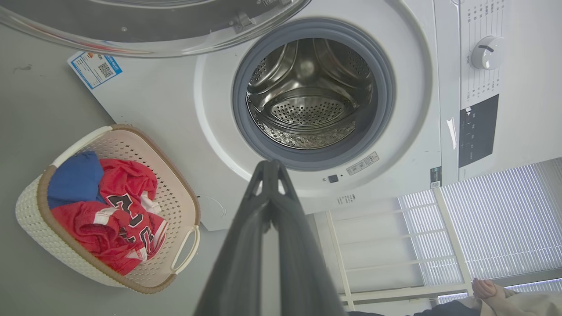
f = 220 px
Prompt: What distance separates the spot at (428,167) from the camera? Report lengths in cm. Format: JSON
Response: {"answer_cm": 49.1}

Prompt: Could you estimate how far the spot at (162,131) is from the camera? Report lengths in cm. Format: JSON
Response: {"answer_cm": 52.1}

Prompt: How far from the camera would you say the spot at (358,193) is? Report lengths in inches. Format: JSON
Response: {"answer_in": 21.8}

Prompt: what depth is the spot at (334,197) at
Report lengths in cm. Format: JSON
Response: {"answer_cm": 57.4}

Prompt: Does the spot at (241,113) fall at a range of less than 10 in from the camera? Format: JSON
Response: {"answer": false}

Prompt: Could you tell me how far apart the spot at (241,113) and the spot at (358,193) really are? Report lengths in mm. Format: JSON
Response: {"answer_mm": 356}

